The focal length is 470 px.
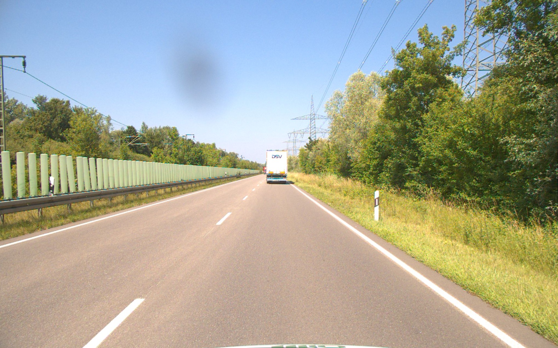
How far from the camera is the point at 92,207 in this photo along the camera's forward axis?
1742 centimetres

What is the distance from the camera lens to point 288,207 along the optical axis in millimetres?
20448

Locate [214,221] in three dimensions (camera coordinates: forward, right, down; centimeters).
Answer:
(1441, -211, 147)

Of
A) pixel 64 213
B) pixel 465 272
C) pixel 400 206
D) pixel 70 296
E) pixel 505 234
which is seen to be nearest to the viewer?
pixel 70 296

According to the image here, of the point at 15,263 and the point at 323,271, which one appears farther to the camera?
the point at 15,263

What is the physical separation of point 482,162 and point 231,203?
11.2m

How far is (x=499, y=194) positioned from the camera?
52.8 ft

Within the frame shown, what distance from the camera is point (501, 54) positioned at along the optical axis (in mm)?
12989

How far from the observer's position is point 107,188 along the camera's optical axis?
19549 millimetres

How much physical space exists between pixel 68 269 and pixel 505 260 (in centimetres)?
751

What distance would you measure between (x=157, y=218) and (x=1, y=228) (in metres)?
4.95

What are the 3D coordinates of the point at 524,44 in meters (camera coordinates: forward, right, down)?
(11.19, 5.75, -2.88)

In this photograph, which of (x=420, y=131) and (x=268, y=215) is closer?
(x=268, y=215)

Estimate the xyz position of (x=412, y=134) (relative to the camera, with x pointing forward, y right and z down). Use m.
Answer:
(24.86, 6.85, -1.85)

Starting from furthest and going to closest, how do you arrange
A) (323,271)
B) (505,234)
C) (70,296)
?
1. (505,234)
2. (323,271)
3. (70,296)

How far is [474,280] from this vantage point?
6.41 m

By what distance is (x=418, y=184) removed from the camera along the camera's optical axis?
2436 cm

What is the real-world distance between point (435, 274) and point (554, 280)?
5.72 feet

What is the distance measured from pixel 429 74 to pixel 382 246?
16.6 meters

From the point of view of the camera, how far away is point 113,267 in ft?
24.7

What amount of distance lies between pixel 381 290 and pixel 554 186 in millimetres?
9459

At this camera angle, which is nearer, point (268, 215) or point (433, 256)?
point (433, 256)

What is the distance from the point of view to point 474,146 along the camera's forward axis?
56.9 feet
